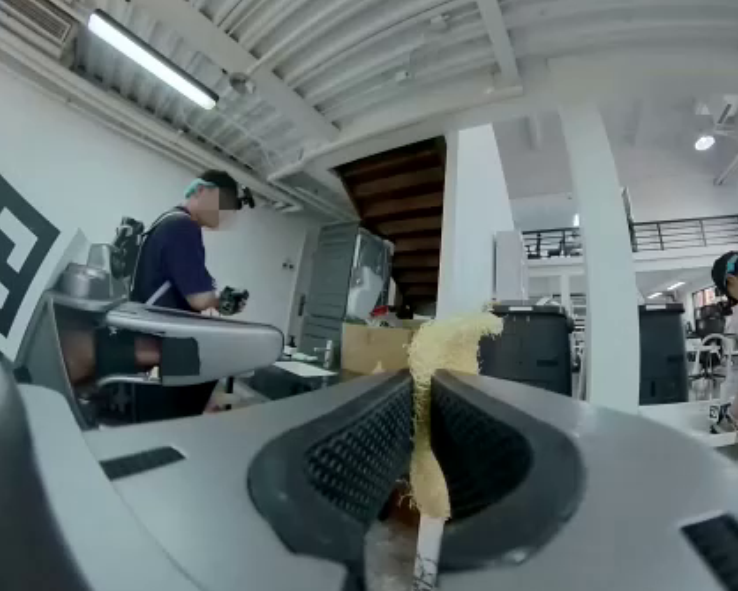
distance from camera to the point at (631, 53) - 76.8 centimetres
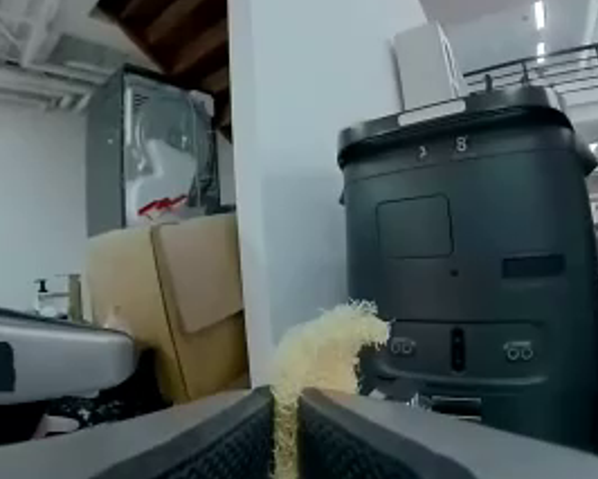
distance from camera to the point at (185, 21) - 201.1 centimetres
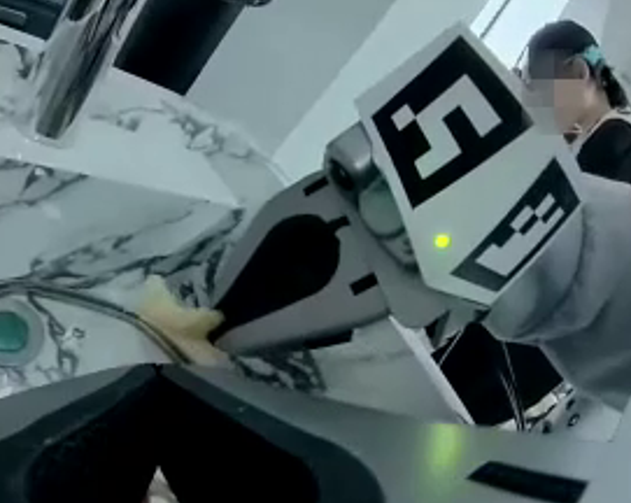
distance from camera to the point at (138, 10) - 15.3 centimetres
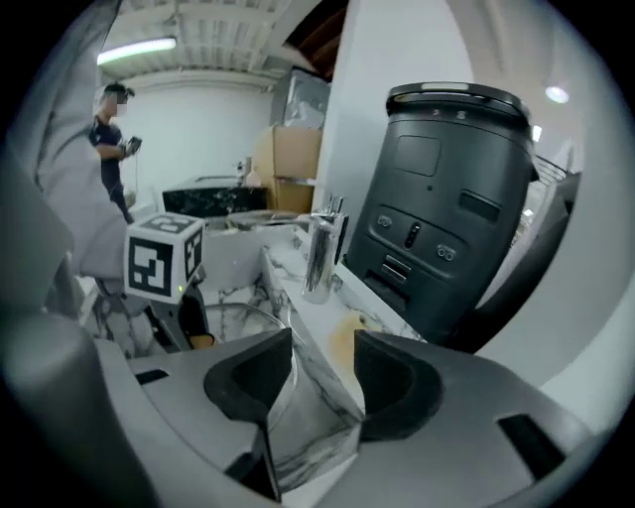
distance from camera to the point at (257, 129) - 219.6 centimetres
